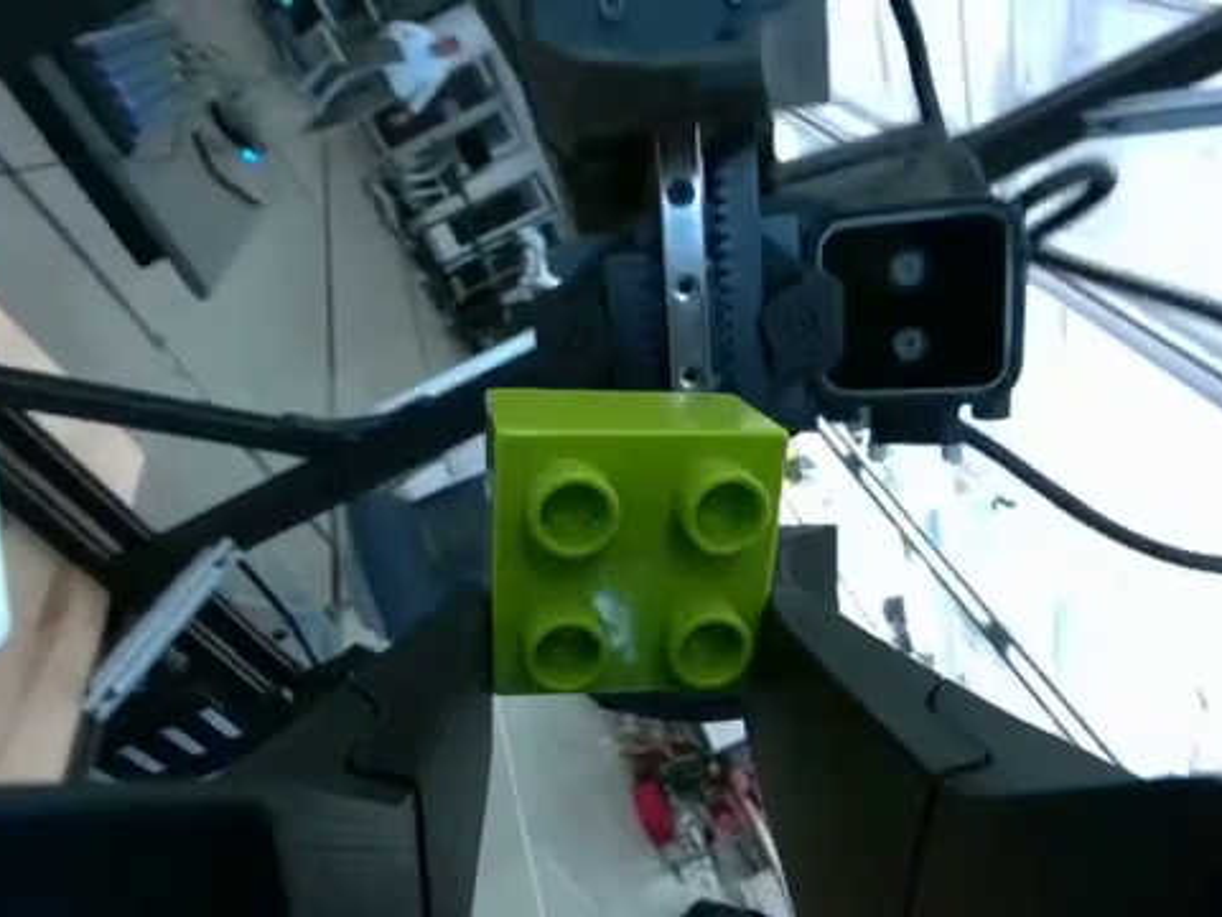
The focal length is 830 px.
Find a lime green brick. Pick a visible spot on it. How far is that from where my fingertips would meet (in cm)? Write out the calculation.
Where the fingertips would meet: pixel (620, 610), depth: about 11.0 cm
Lime green brick: pixel (635, 472), depth: about 8.9 cm
Ahead = object depth - fingertip depth = 8.9 - 11.0 = -2.1 cm
Right of the fingertips: about 0.0 cm
Down from the fingertips: about -1.8 cm
Straight-line distance = sqrt(ahead^2 + right^2 + down^2) = sqrt((-2.1)^2 + 0.0^2 + (-1.8)^2) = 2.8 cm
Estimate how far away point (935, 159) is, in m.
0.253
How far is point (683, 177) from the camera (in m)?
0.184
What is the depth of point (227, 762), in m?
0.773
